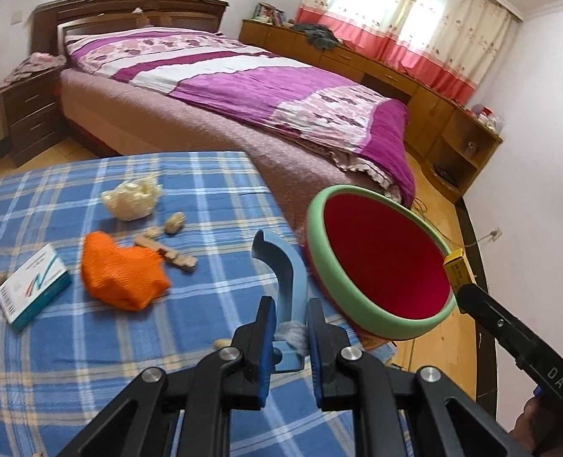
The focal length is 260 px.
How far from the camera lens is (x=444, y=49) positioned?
204.3 cm

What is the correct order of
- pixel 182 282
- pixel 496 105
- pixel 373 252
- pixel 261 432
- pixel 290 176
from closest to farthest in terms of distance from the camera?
pixel 261 432, pixel 182 282, pixel 373 252, pixel 290 176, pixel 496 105

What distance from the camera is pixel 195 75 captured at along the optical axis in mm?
916

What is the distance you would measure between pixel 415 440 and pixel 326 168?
69.9 centimetres

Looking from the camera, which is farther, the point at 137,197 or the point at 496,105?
the point at 496,105

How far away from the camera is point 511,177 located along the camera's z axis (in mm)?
1267

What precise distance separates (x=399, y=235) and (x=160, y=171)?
1.350ft

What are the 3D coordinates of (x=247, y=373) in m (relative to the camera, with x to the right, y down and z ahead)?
(-0.011, 0.045, 0.071)

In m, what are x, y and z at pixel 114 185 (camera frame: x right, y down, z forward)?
(-0.237, -0.063, 0.306)

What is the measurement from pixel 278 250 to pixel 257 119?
0.709 metres

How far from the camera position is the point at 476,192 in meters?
1.731

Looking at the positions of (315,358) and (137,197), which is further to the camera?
(137,197)

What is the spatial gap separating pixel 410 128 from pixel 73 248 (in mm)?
3020

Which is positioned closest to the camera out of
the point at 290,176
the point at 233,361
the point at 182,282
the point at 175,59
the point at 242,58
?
the point at 233,361

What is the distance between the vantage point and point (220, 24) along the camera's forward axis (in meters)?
2.219

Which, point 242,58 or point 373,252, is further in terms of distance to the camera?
point 242,58

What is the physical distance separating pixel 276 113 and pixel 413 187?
472 mm

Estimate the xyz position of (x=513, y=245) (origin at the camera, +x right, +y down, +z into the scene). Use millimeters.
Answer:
(1355, 85, 1047)

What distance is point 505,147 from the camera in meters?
1.435

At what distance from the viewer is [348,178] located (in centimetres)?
68.9

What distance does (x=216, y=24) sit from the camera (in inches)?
83.59

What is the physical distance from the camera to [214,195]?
0.350 metres

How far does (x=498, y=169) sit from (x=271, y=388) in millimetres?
2248
